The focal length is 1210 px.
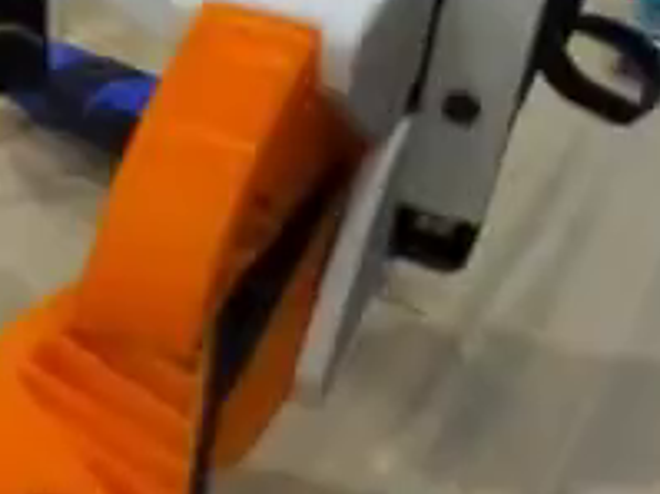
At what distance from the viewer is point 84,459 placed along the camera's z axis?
0.128m

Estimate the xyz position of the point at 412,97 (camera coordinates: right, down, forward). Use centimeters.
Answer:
(1.6, -3.0, 25.1)

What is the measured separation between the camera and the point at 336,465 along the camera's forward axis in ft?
1.389

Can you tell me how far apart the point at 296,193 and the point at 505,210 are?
0.423m

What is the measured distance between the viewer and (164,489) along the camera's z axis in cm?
12.7

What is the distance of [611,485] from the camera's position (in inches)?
17.88

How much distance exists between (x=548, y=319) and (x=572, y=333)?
0.46 inches

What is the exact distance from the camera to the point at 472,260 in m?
0.565

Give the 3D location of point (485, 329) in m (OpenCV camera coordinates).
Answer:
(0.064, 0.036, 0.520)

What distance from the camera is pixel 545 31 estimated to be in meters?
0.256

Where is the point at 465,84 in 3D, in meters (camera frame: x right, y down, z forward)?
(0.026, -0.031, 0.247)

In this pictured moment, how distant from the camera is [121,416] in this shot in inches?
5.50

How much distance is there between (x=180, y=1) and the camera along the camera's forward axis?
0.188 m

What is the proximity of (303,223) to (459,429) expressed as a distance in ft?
0.864

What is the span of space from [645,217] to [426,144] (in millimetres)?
413

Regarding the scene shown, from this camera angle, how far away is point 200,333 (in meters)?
0.161
